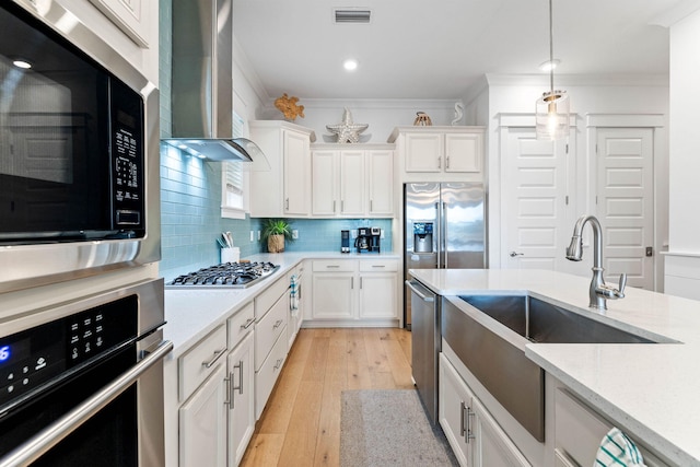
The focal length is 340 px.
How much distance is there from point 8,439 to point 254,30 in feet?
10.5

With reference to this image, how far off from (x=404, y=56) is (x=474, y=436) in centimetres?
328

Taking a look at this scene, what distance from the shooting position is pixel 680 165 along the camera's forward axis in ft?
8.66

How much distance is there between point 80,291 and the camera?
1.90 ft

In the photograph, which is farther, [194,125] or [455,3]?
[455,3]

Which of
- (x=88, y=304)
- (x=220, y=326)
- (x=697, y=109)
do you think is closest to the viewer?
(x=88, y=304)

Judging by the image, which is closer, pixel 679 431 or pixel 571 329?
pixel 679 431

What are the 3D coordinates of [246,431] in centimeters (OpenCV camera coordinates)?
(-51, 98, 167)

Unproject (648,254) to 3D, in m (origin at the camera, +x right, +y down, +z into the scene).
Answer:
(3.40, 0.24, 3.84)

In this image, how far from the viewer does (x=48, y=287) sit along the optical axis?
0.52 m

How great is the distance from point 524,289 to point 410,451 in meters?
1.06

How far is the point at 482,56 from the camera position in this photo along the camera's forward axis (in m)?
3.40

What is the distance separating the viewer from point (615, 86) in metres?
3.82

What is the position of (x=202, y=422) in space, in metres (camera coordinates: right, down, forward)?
(-0.50, 0.64, 1.13)

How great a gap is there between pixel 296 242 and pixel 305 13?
2650 mm

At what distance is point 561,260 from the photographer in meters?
3.83

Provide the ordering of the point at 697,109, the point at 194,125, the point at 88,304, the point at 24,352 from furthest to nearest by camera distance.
the point at 697,109
the point at 194,125
the point at 88,304
the point at 24,352

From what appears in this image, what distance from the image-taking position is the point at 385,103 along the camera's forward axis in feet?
14.8

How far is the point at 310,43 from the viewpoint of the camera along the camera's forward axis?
3094 mm

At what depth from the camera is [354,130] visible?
14.2 feet

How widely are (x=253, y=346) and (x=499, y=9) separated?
3.06m

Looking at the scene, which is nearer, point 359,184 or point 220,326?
point 220,326

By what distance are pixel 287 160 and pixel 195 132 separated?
6.67 feet
